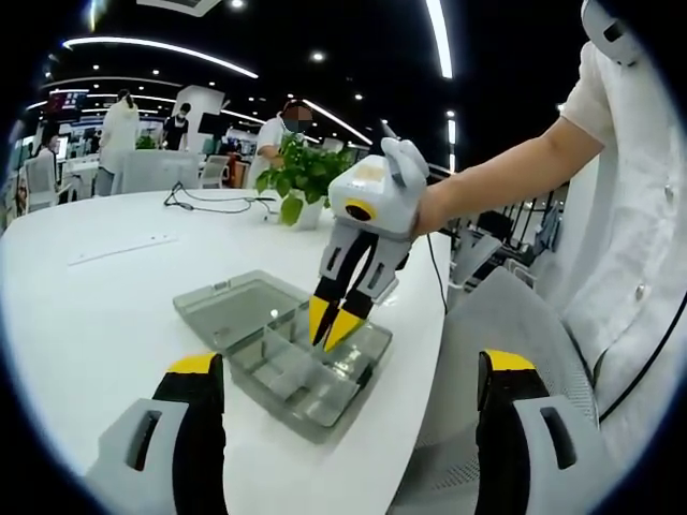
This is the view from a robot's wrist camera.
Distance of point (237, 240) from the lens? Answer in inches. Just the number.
19.9
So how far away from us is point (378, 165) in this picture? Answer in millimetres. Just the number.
172
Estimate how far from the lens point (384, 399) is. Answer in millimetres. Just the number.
215
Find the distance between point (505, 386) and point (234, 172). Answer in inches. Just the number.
185.5
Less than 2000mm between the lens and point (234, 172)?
No.
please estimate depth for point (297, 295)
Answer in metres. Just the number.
0.316
